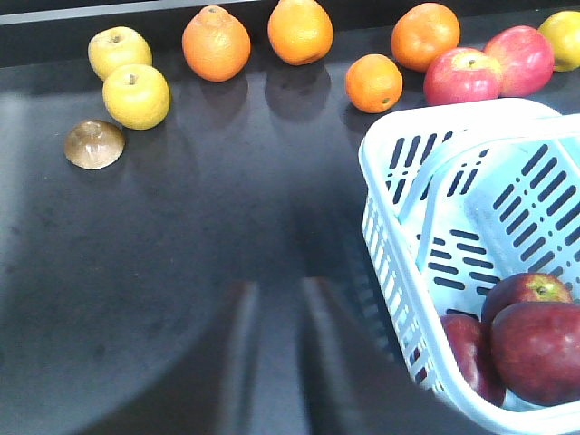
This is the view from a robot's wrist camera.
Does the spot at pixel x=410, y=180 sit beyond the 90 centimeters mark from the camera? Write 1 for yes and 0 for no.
0

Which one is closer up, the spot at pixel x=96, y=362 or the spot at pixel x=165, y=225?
Looks like the spot at pixel x=96, y=362.

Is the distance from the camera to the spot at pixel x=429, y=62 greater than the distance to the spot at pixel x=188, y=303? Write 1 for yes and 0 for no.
1

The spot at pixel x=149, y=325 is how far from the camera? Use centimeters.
45.0 centimeters or so.

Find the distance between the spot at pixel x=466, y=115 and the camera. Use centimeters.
Approximately 42.0 centimeters.

